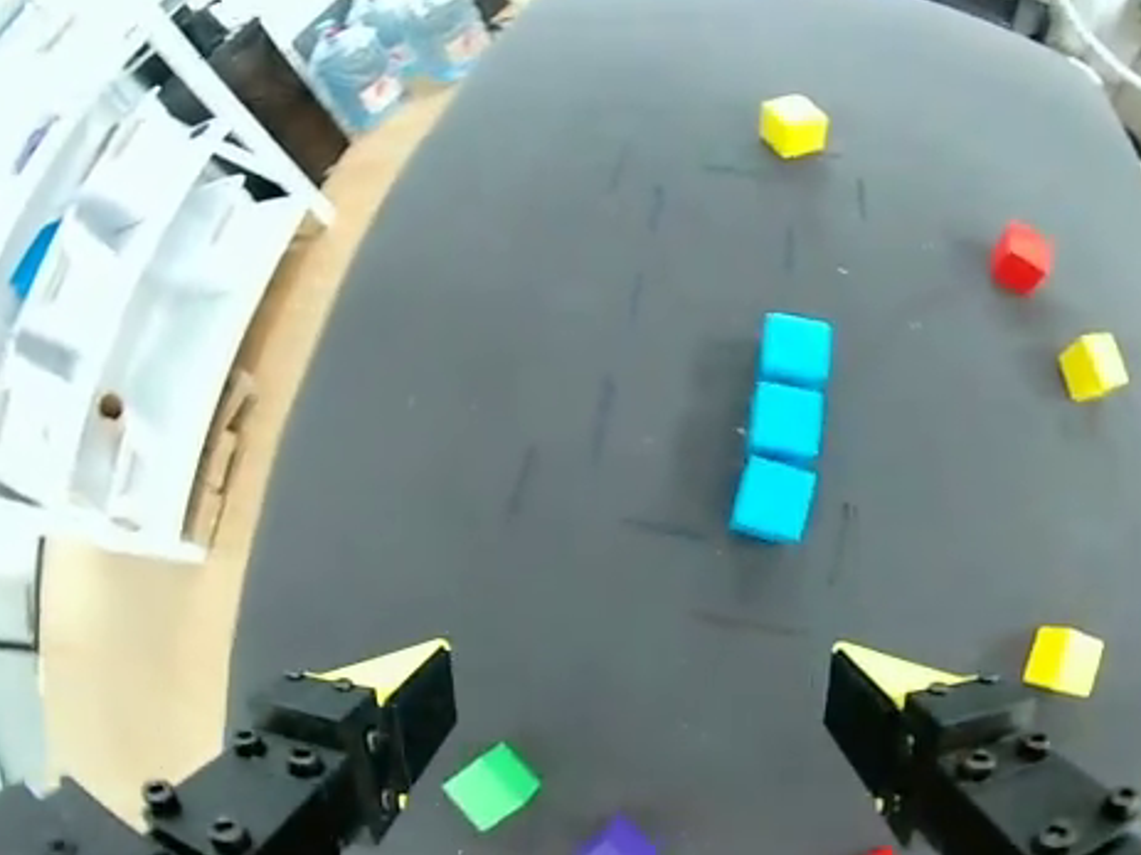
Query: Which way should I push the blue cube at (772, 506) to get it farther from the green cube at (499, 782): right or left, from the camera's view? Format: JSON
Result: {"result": "right"}
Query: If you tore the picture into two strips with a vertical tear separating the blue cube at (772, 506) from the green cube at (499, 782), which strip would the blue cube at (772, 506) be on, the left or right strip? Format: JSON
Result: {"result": "right"}
